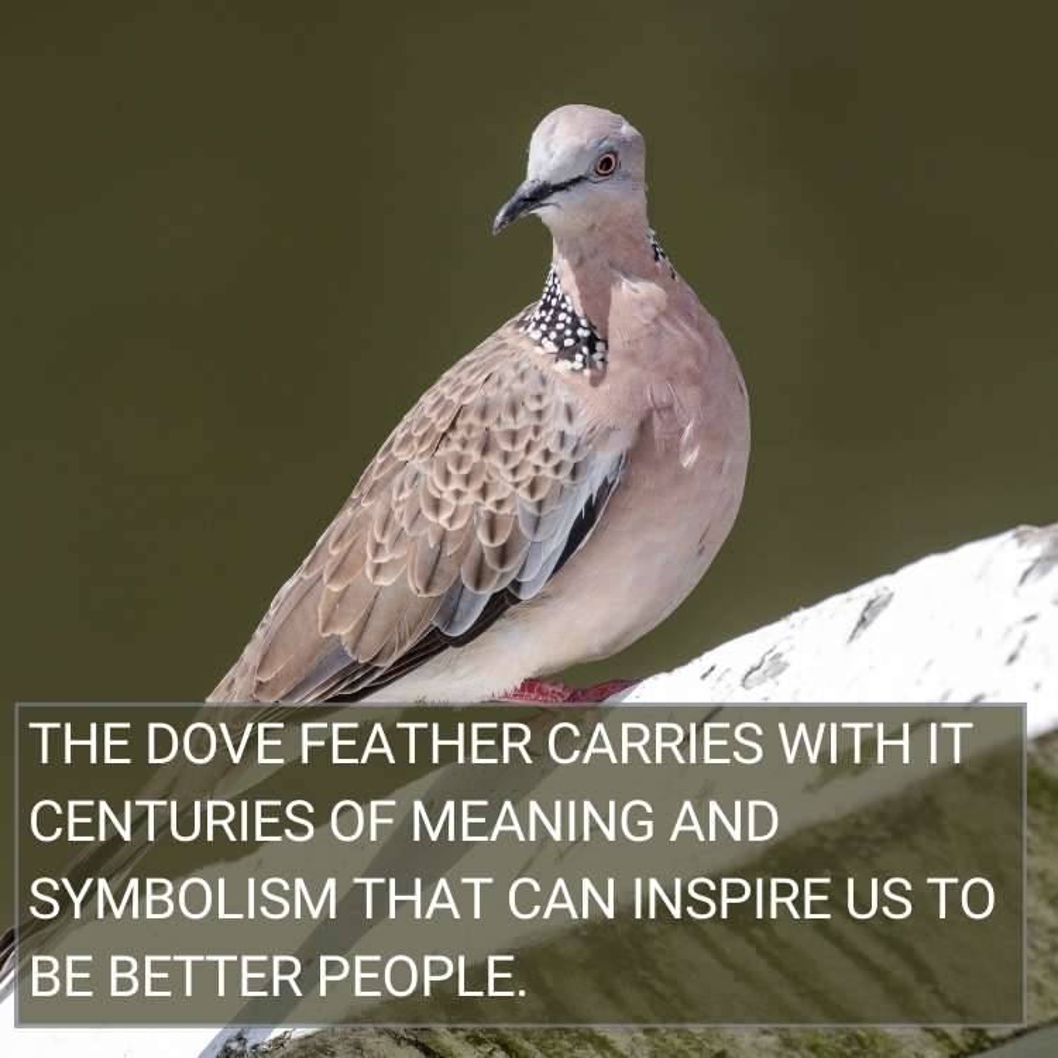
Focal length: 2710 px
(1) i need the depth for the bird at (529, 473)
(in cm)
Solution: 70.7cm
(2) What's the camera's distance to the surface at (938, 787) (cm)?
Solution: 41.8cm
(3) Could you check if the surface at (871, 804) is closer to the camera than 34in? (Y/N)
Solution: Y
